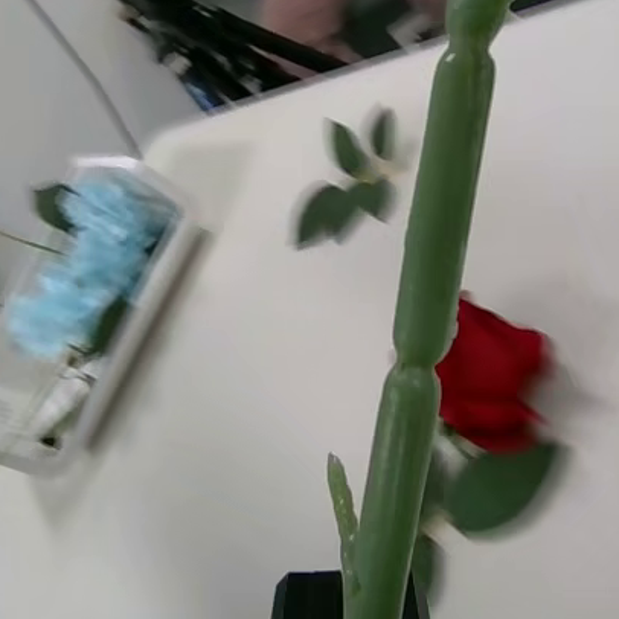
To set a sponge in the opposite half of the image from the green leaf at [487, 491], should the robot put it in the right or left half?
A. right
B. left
B.
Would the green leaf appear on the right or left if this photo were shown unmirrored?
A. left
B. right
B.
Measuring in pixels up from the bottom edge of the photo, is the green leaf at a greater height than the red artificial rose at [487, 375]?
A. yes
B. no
B.
